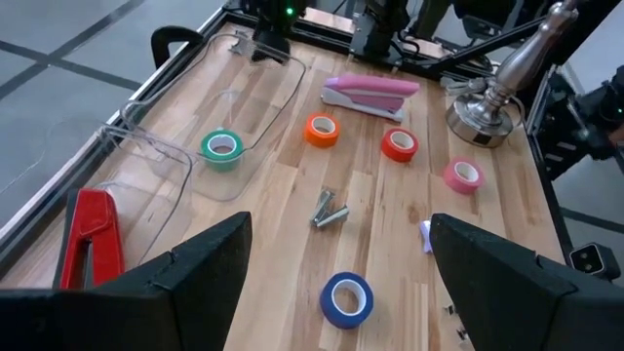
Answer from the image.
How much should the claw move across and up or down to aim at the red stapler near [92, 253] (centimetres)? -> 24.9 cm left, then 13.6 cm down
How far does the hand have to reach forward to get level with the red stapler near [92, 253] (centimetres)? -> 19.0 cm
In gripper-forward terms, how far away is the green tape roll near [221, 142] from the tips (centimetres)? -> 38.2 cm
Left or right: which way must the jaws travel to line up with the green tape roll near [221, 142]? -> Left
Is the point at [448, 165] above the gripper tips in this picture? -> Yes
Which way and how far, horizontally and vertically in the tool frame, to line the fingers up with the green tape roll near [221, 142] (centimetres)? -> 15.5 cm left, then 6.1 cm down
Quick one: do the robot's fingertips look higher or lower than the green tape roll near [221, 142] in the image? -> Lower
